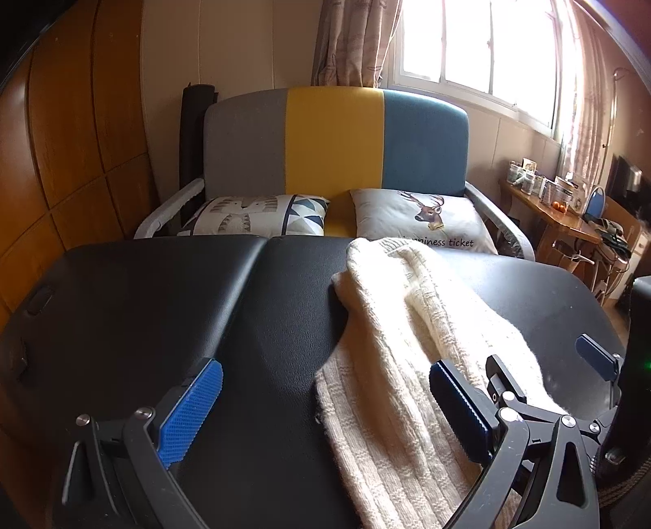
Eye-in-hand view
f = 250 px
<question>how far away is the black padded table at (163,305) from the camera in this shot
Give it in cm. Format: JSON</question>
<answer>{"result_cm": 36.0}</answer>
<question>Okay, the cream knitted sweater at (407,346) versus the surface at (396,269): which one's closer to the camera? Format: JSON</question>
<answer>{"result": "cream knitted sweater at (407,346)"}</answer>
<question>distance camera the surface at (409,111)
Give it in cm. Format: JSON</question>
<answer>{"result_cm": 76.4}</answer>
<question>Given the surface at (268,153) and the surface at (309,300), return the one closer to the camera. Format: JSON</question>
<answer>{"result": "surface at (309,300)"}</answer>
